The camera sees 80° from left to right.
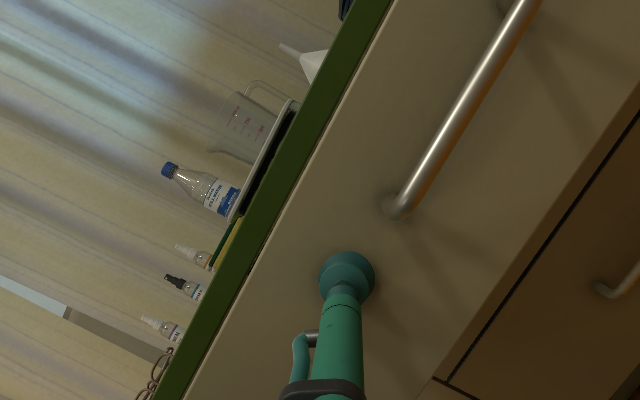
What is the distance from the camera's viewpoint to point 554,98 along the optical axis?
188mm

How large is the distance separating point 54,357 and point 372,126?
44.59 inches

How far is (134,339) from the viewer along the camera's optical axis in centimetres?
106.4

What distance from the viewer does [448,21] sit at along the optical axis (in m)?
0.183

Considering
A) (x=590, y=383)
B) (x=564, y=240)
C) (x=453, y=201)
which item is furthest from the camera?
(x=590, y=383)

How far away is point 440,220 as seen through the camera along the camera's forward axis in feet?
0.670

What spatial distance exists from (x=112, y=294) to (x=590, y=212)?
101.2 cm

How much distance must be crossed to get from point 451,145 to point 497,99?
0.172 ft

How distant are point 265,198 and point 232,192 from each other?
342 mm

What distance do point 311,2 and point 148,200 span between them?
601 mm

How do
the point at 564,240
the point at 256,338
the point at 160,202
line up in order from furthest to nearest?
1. the point at 160,202
2. the point at 564,240
3. the point at 256,338

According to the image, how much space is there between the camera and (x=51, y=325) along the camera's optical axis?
0.948 metres

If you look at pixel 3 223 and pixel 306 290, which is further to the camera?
pixel 3 223

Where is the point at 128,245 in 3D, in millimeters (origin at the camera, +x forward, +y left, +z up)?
(928, 469, -111)

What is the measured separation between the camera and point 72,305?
973 mm

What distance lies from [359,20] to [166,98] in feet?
2.053

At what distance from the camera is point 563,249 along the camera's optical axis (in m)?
0.435

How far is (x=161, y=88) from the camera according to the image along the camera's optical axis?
0.871 metres

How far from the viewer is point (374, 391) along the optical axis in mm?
229

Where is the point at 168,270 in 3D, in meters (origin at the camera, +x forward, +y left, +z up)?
(0.947, 0.378, -0.176)

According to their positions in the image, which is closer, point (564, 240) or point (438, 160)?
point (438, 160)

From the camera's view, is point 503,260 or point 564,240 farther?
point 564,240

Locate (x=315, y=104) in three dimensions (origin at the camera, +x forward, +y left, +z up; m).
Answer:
(0.402, 0.005, 0.101)
